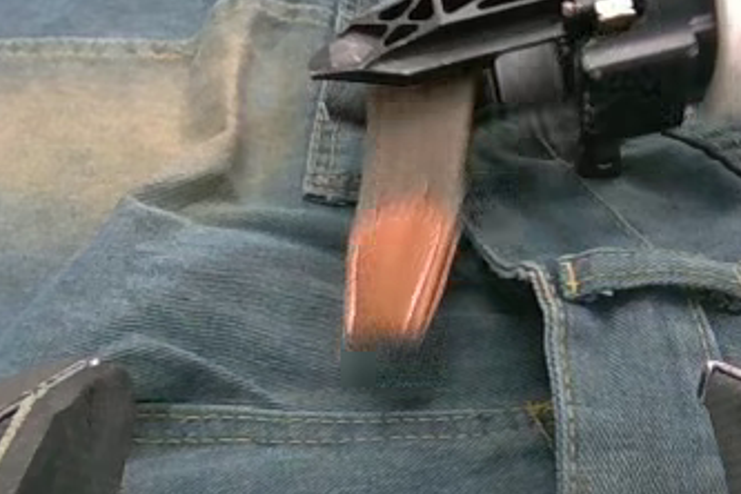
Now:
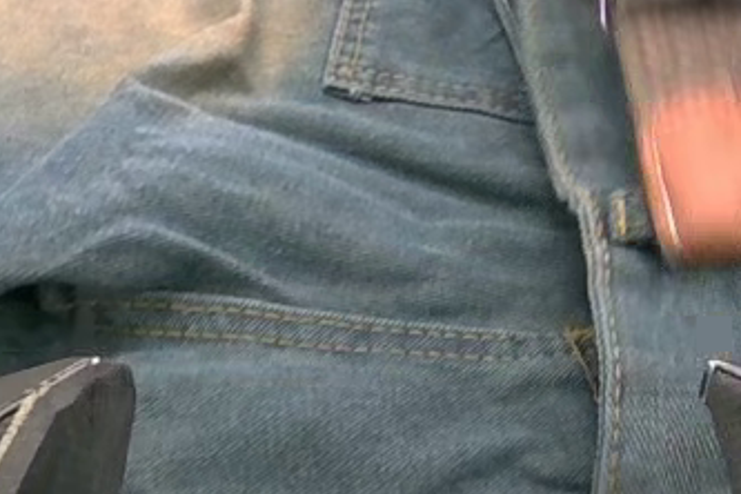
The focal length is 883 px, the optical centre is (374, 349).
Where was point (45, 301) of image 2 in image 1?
hidden
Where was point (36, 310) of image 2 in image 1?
hidden
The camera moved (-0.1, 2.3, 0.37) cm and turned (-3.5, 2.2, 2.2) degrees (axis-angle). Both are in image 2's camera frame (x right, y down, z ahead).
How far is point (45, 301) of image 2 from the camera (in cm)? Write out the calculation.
Same point in image 1: hidden, so can't triangulate
Estimated depth ≈ 22.6 cm
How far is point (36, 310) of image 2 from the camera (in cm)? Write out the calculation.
Same point in image 1: hidden, so can't triangulate
Estimated depth ≈ 22.9 cm
